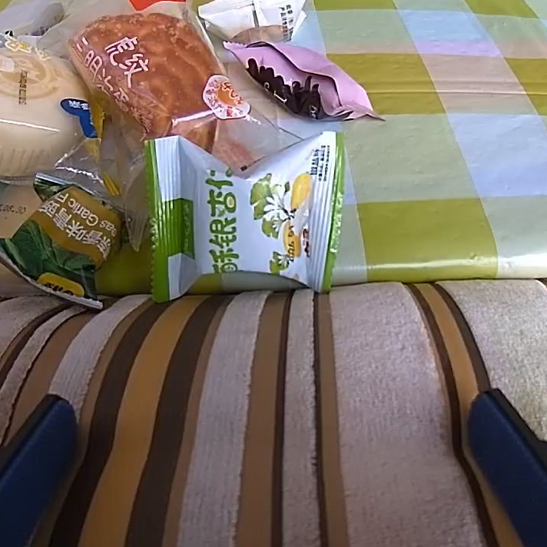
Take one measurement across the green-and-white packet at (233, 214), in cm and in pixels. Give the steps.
Real span: about 6.8 cm
Opposite edges: (150, 219), (339, 209)
Span in pixels = sqrt((339 - 150)^2 + (219 - 209)^2) = 189 px
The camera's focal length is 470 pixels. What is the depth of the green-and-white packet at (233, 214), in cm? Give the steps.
Distance from the camera = focal length * real span / span in pixels = 470 * 6.8 / 189 = 16.9 cm
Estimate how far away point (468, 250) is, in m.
0.183
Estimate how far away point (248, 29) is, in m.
0.236
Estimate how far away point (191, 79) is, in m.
0.170
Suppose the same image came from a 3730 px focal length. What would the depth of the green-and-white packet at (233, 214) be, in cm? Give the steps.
Distance from the camera = focal length * real span / span in pixels = 3730 * 6.8 / 189 = 134.2 cm
